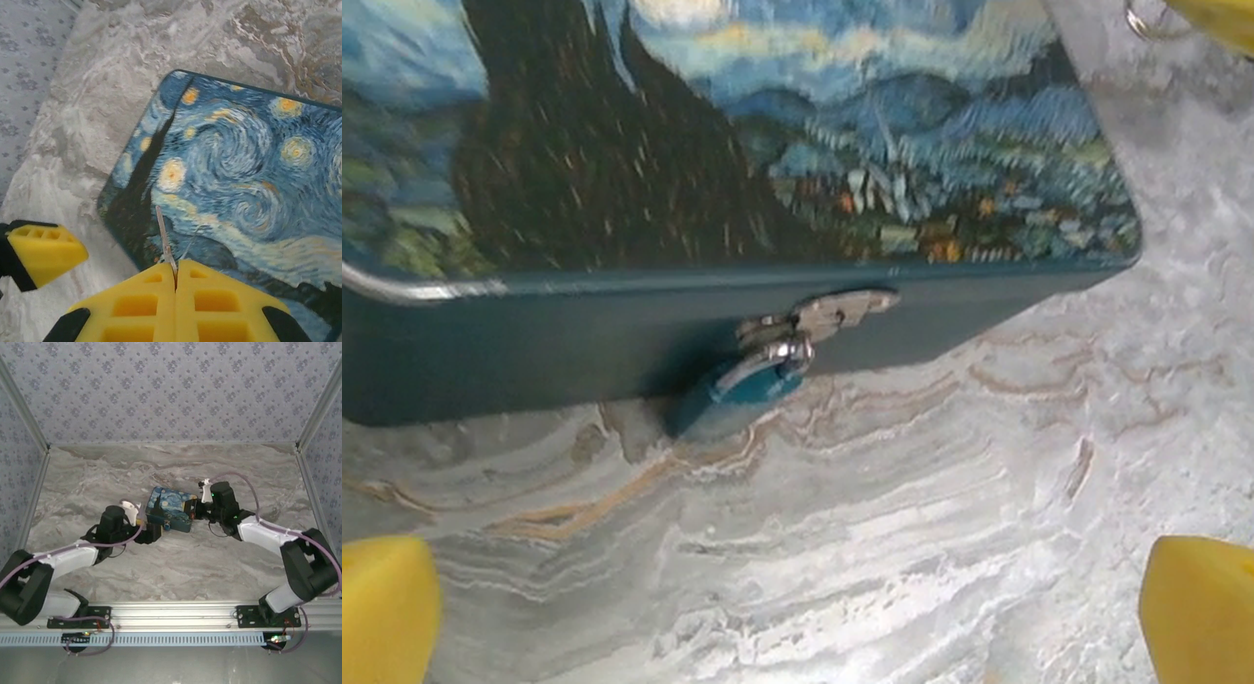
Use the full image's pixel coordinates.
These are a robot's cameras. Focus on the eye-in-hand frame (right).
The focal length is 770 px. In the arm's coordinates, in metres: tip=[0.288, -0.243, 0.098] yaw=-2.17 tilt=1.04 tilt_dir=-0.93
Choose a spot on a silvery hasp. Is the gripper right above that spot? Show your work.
Silvery hasp: pixel (818, 315)
Spot straight below the gripper: (596, 636)
Offset right in the image ≈ 0.018 m
Offset up in the image ≈ 0.051 m
Image right, in the arm's axes = (cos(yaw), sin(yaw)) = (cos(-2.17), sin(-2.17)) = (-0.564, -0.826)
Image up, in the arm's axes = (-sin(yaw), cos(yaw)) = (0.826, -0.564)
Move = offset right × image right + offset up × image up = 0.018 × (-0.564, -0.826) + 0.051 × (0.826, -0.564) = (0.032, -0.044) m
Goal = tip + move = (0.288, -0.243) + (0.032, -0.044) = (0.320, -0.287) m
Distance to move = √(0.032² + (-0.044)²) = 0.054 m
Lined up (within 0.02 m)? 0.054 ≥ 0.02, so no
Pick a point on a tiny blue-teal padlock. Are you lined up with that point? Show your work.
Tiny blue-teal padlock: pixel (739, 391)
Spot straight below the gripper: (596, 636)
Offset right in the image ≈ 0.018 m
Offset up in the image ≈ 0.048 m
Image right, in the arm's axes = (cos(yaw), sin(yaw)) = (cos(-2.17), sin(-2.17)) = (-0.564, -0.826)
Image up, in the arm's axes = (-sin(yaw), cos(yaw)) = (0.826, -0.564)
Move = offset right × image right + offset up × image up = 0.018 × (-0.564, -0.826) + 0.048 × (0.826, -0.564) = (0.029, -0.042) m
Goal = tip + move = (0.288, -0.243) + (0.029, -0.042) = (0.317, -0.285) m
Distance to move = √(0.029² + (-0.042)²) = 0.051 m
Lined up (within 0.02 m)? 0.051 ≥ 0.02, so no
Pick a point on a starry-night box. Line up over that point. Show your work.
Starry-night box: pixel (692, 57)
Spot straight below the gripper: (596, 636)
Offset right in the image ≈ -0.015 m, after correcting for the viewing angle (in raw pixels, the point is right of the landing spot)
Offset up in the image ≈ 0.087 m
Image right, in the arm's axes = (cos(yaw), sin(yaw)) = (cos(-2.17), sin(-2.17)) = (-0.564, -0.826)
Image up, in the arm's axes = (-sin(yaw), cos(yaw)) = (0.826, -0.564)
Move = offset right × image right + offset up × image up = -0.015 × (-0.564, -0.826) + 0.087 × (0.826, -0.564) = (0.080, -0.037) m
Goal = tip + move = (0.288, -0.243) + (0.080, -0.037) = (0.368, -0.280) m
Distance to move = √(0.080² + (-0.037)²) = 0.088 m
Already lined up (within 0.02 m)? 0.088 ≥ 0.02, so no
